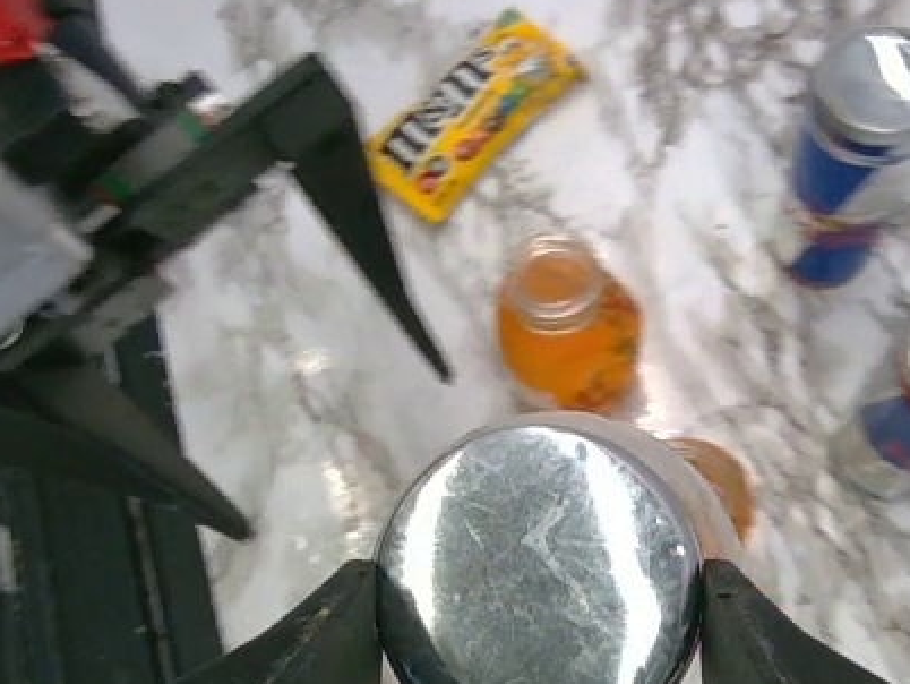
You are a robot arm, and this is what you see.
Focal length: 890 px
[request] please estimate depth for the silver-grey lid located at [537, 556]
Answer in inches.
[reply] The range from the camera to the silver-grey lid located at [537, 556] is 5.5 in.
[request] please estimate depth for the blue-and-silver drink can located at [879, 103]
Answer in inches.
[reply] The range from the camera to the blue-and-silver drink can located at [879, 103] is 12.8 in.
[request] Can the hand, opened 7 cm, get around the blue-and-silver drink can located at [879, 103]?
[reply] yep
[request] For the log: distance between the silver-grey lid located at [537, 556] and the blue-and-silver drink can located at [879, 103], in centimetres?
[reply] The segment joining the silver-grey lid located at [537, 556] and the blue-and-silver drink can located at [879, 103] has a length of 26.5 cm.
